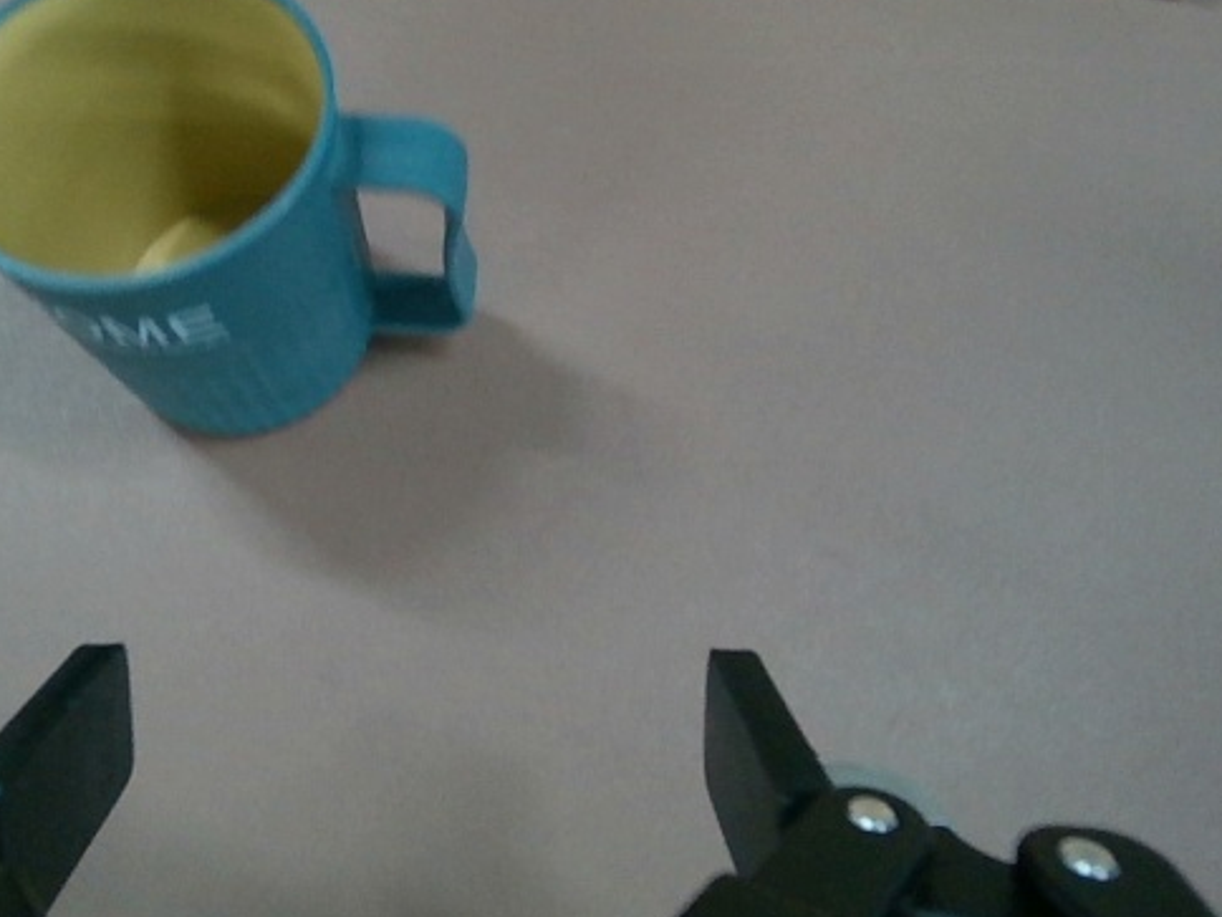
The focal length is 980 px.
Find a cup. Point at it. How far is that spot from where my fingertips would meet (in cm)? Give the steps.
Where the fingertips would meet: pixel (418, 706), depth ≈ 16.4 cm
Cup: pixel (145, 150), depth ≈ 25.8 cm
Forward = object depth − fingertip depth = 25.8 − 16.4 = 9.4 cm
Right of the fingertips ≈ -7.8 cm
Down from the fingertips ≈ -11.1 cm
Straight-line distance = √(forward² + right² + down²) = √(9.4² + (-7.8)² + (-11.1)²) = 16.5 cm
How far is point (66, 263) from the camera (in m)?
0.245
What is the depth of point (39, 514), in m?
0.260
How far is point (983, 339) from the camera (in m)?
0.270
